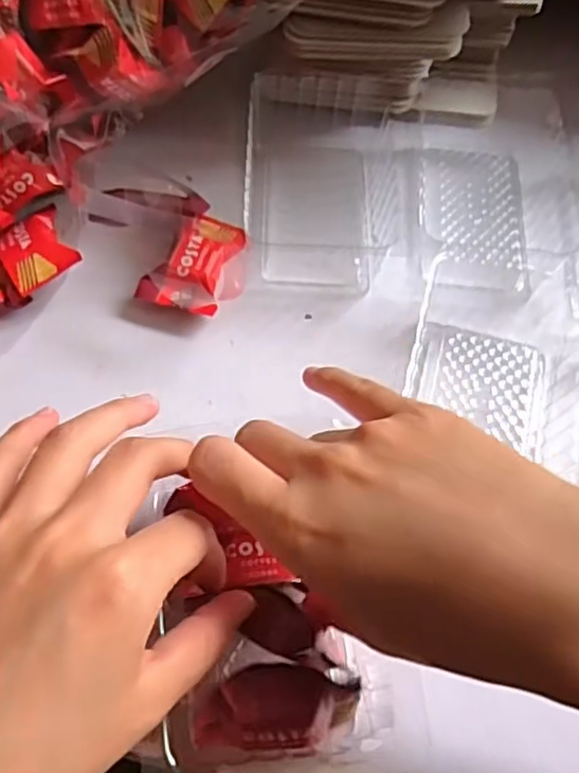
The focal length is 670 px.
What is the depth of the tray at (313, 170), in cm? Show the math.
Edges: (313, 79), (313, 288)
Real size: about 10.8 cm
Apparent size = 288 - 79 = 209 px
Distance from the camera = focal length * real size / apparent size = 670 * 10.8 / 209 = 34.6 cm
